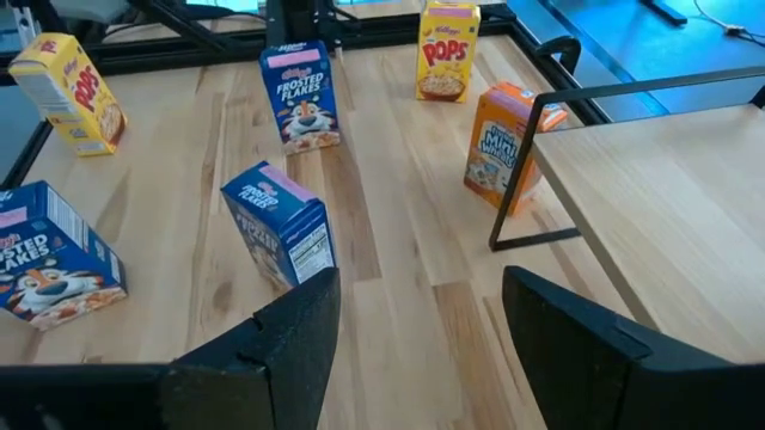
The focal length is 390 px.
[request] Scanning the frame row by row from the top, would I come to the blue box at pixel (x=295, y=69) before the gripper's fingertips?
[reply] Yes.
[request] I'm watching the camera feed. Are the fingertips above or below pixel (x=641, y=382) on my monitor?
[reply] The fingertips appear above pixel (x=641, y=382) in the image.
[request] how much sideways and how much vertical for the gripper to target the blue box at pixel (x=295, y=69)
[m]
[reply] Go 0.113 m left and 0.057 m up.
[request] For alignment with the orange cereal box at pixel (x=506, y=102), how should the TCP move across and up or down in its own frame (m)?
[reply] It's 0.096 m right and 0.028 m up in the gripper's frame.
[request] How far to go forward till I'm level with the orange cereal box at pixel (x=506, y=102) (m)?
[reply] 0.277 m in the pointing direction.
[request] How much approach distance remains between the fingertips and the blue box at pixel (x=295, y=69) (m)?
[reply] Around 0.348 m to go.
